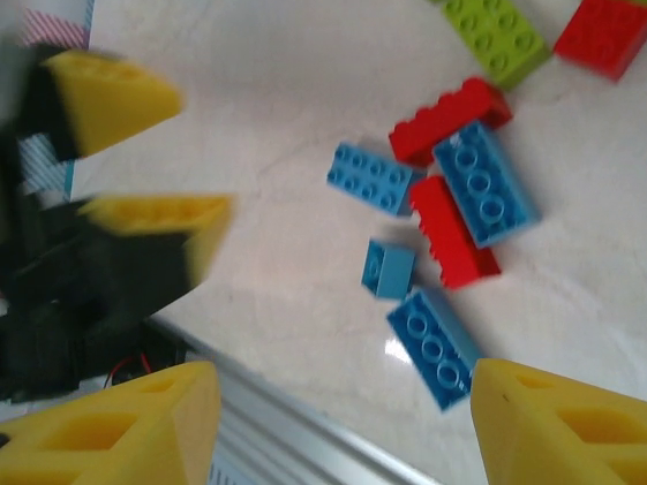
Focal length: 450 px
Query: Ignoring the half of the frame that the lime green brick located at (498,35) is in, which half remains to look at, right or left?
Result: left
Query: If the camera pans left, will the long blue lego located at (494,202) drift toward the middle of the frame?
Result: no
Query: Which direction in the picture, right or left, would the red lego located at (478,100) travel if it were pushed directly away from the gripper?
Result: right
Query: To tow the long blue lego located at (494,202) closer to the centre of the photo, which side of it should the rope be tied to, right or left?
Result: left
